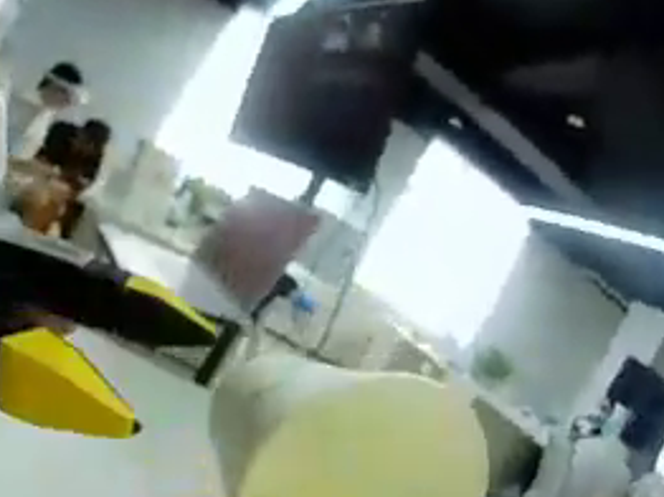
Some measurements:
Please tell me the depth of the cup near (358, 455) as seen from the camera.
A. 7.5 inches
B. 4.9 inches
B
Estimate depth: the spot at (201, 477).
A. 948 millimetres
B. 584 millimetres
B
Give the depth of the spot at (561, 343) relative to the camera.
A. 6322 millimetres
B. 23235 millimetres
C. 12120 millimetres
A
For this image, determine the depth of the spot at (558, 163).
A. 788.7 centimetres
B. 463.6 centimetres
B
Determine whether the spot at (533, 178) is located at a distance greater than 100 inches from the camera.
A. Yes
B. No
A
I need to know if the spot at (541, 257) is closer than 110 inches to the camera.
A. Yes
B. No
B
